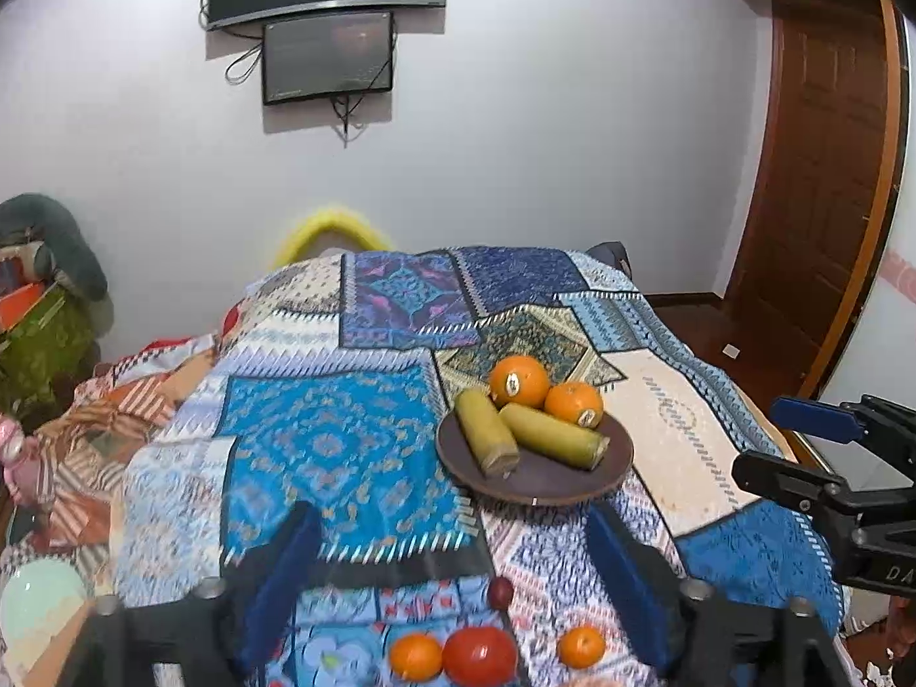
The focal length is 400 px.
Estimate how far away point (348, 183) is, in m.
1.150
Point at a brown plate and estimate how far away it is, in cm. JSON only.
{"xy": [539, 481], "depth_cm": 35.2}
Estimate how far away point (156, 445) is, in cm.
33.1
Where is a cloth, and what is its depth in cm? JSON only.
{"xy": [335, 377], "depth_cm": 47.7}
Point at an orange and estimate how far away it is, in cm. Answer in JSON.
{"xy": [517, 377], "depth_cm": 41.8}
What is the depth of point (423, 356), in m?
0.522
